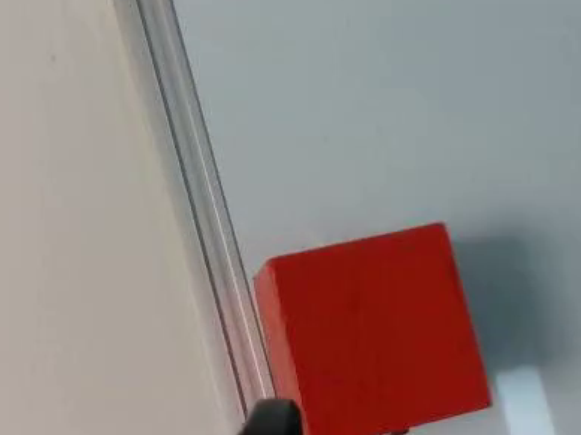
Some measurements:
Is it more than 10 centimeters from the camera to point (381, 168)? Answer in JSON.
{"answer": true}
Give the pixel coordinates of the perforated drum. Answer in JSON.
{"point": null}
Next: the red cube @ (375, 332) or point (144, 102), which is closer to the camera? Answer in JSON.
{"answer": "red cube @ (375, 332)"}
